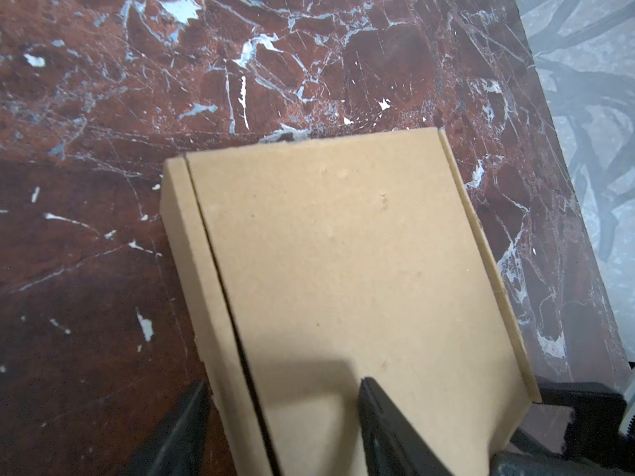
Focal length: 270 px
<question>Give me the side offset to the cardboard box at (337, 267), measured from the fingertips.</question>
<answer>right by 0.021 m</answer>
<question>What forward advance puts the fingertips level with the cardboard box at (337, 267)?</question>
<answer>0.027 m</answer>
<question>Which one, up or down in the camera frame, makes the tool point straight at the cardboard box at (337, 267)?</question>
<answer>up</answer>
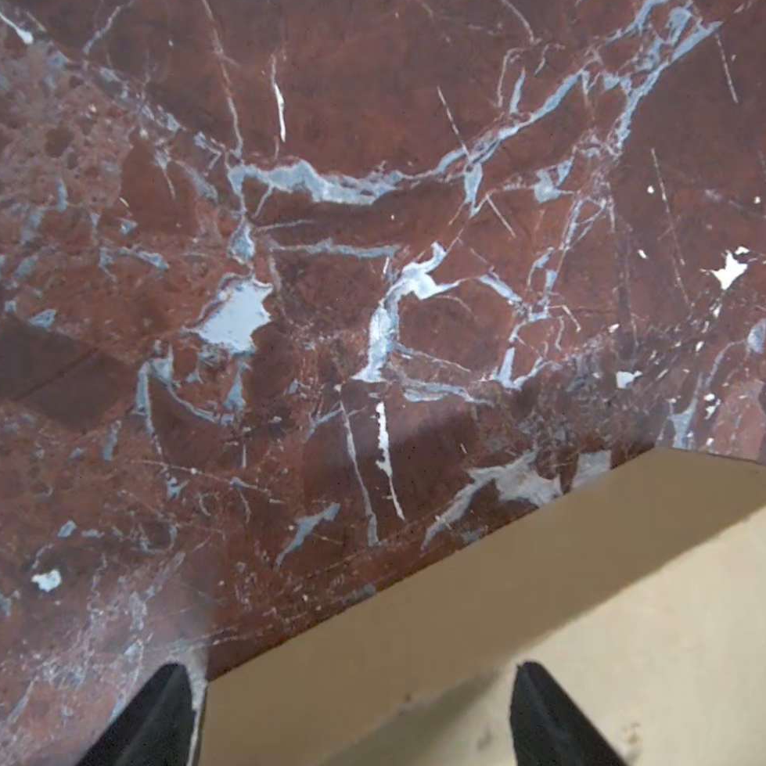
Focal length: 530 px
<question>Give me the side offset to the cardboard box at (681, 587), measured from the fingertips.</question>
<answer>right by 0.067 m</answer>
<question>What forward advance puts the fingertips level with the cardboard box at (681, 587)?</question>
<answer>0.017 m</answer>
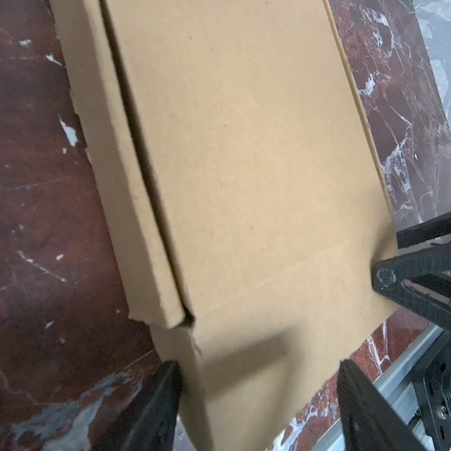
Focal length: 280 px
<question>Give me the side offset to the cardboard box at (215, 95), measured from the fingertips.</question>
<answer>left by 0.017 m</answer>
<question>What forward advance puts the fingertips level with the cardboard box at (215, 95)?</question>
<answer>0.056 m</answer>
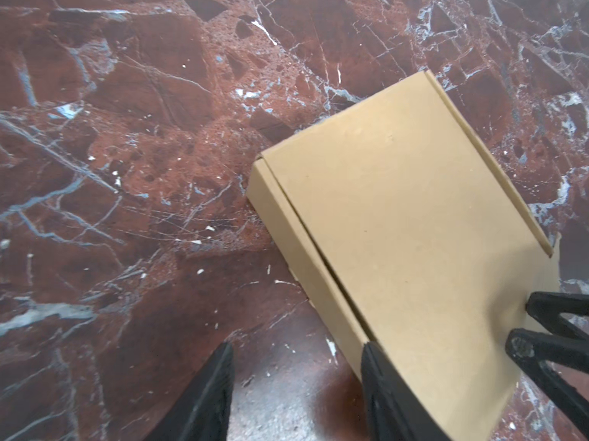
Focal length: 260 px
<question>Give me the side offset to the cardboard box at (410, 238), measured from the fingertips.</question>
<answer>right by 0.064 m</answer>
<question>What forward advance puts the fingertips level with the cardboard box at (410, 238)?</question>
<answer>0.062 m</answer>
